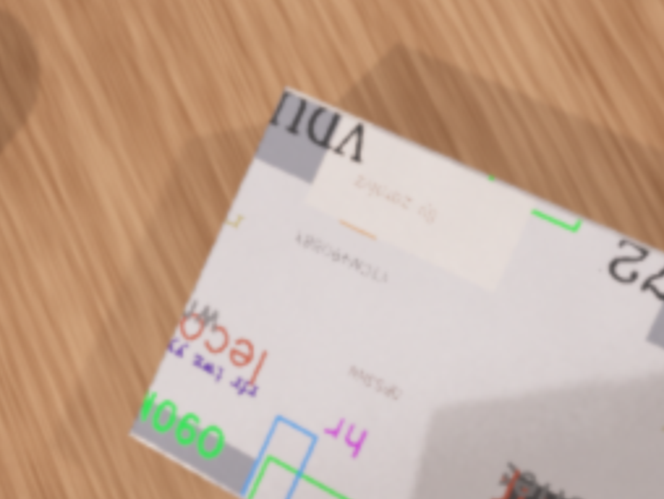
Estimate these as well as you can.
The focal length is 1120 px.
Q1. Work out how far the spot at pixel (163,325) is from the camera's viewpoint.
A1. 23.6 centimeters

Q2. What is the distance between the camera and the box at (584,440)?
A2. 18.2 centimeters

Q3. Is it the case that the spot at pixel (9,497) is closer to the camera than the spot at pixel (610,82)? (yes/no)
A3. No

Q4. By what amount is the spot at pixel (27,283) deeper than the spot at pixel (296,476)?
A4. 4.9 centimeters

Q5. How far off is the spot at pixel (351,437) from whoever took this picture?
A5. 19.6 centimeters

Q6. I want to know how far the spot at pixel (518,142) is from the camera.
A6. 21.4 centimeters

